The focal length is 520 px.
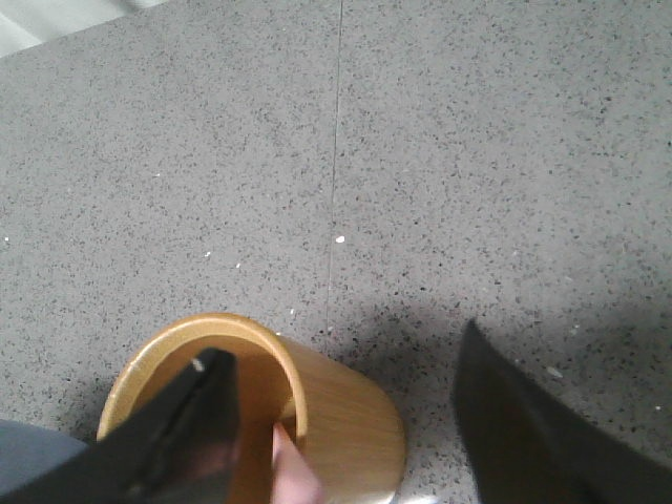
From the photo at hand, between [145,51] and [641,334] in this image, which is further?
[145,51]

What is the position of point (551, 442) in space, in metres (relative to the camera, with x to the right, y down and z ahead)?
(0.031, 0.028, 0.073)

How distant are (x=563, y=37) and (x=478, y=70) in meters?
0.05

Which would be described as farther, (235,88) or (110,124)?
(110,124)

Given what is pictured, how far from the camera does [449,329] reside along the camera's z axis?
0.29m

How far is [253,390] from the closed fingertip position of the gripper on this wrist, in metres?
0.12

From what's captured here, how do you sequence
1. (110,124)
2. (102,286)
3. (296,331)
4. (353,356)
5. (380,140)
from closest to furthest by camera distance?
1. (353,356)
2. (296,331)
3. (380,140)
4. (102,286)
5. (110,124)

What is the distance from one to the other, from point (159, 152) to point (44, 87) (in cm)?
19.9

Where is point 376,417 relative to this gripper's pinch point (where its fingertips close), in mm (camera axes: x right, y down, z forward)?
(16, 46, 113)

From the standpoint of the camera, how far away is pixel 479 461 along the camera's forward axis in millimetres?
102

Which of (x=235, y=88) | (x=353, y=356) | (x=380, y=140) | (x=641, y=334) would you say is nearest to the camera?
(x=641, y=334)

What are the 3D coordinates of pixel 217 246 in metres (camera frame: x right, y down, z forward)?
(-0.082, 0.005, 0.370)

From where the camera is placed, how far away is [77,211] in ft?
1.45

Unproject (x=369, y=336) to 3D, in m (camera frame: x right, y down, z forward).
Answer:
(0.021, 0.056, 0.302)

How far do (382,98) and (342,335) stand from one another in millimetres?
171

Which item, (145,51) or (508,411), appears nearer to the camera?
(508,411)

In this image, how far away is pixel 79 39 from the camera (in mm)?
544

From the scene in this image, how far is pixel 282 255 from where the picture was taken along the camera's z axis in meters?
0.35

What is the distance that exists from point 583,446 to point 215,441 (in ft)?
0.22

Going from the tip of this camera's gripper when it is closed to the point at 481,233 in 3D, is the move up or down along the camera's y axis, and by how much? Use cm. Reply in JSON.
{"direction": "up", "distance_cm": 3.6}

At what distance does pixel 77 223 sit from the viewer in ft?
1.43

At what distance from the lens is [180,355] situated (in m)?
0.20

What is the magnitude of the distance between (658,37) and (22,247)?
1.637ft

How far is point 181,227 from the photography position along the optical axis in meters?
0.39

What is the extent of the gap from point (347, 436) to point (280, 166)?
9.26 inches

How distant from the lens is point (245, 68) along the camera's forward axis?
0.43 meters

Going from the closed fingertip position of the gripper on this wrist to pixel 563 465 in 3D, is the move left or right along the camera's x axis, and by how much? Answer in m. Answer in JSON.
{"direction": "right", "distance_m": 0.027}
